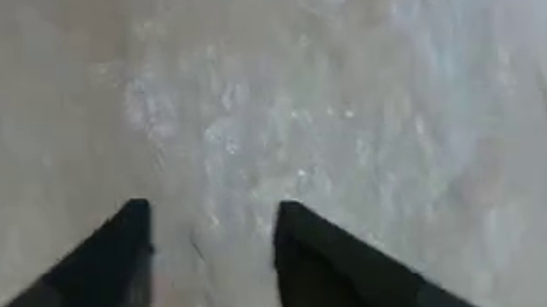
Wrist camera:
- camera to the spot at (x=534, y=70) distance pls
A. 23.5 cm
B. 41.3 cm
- A.
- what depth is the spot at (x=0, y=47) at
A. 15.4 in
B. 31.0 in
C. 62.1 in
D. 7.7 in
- D.
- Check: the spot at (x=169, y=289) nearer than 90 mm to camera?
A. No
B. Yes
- A.
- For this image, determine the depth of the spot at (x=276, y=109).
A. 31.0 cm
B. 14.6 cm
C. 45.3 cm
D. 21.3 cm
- D.
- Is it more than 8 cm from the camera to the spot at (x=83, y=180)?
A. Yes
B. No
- A.
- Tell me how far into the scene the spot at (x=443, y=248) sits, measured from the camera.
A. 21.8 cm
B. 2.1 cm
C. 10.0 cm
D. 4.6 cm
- A.
